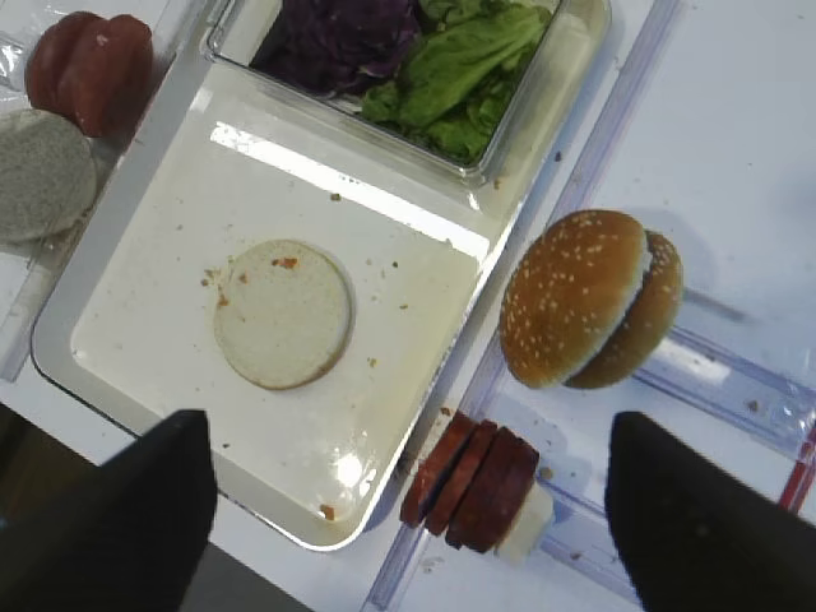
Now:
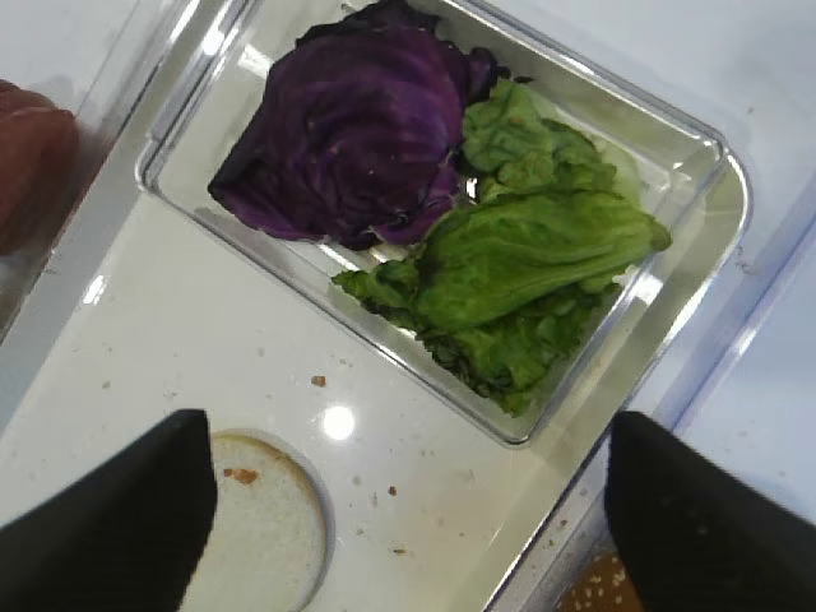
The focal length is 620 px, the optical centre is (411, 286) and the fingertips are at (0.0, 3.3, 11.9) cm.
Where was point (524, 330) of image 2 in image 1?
[472, 115]
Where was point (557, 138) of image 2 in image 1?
out of view
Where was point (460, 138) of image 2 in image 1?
out of view
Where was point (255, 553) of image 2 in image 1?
[299, 315]
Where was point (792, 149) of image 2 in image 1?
out of view
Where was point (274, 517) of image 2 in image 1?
[311, 288]
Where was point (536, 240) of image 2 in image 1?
[470, 43]
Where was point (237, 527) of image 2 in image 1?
[285, 300]
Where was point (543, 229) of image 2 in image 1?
[474, 36]
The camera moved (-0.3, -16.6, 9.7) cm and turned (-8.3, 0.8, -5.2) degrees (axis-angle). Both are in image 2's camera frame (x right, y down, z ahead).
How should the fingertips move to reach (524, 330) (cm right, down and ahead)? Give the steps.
Same point in image 1: (472, 115)
Lens distortion: small
Without the rotation = (472, 115) rotated by (8.3, -0.8, 5.2) degrees = (486, 20)
Disparity in y = 20 - 330 = -310 px
Pixels from centre = 20 - 286 = -266 px
Depth = (focal length * move down - pixels from centre * move ahead) / disparity = (620 * (-16.6) - (-266) * 9.7) / (-310) = (-10292 - (-2580.2)) / (-310) = -7711.8 / (-310) = 24.9 cm
Right of the camera = (x - centre x) * depth / focal length = (524 - 411) * 24.9 / 620 = 4.5 cm
Down from the camera = (y - centre y) * depth / focal length = (330 - 286) * 24.9 / 620 = 1.8 cm
Offset = (right, down, depth) - fingertips = (4.5, 1.8, 24.9) - (0.0, 3.3, 11.9) = (4.5, -1.5, 13.0) cm
Between the fingers? no
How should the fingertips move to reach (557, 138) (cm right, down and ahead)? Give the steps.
Same point in image 1: out of view, so can't triangulate
Depth ~ 24.5 cm
Right of the camera = (x - centre x) * depth / focal length = (557 - 411) * 24.5 / 620 = 5.8 cm
Down from the camera = (y - centre y) * depth / focal length = (138 - 286) * 24.5 / 620 = -5.8 cm
Offset = (right, down, depth) - fingertips = (5.8, -5.8, 24.5) - (0.0, 3.3, 11.9) = (5.8, -9.1, 12.6) cm
Between the fingers? no
